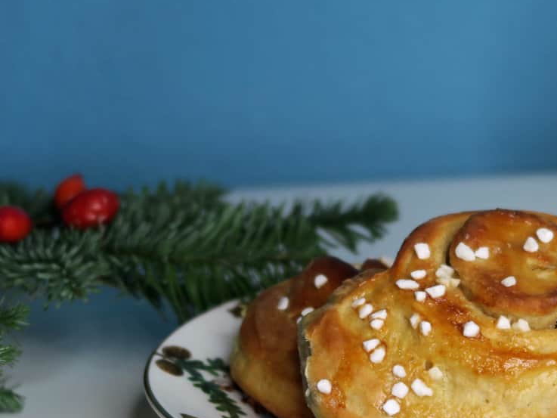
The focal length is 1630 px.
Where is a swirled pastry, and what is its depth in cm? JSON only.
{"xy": [495, 357], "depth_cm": 42.4}
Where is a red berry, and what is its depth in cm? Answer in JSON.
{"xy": [91, 209], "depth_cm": 54.7}
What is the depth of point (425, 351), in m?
0.429
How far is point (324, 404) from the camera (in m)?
0.425
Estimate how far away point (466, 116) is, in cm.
78.1
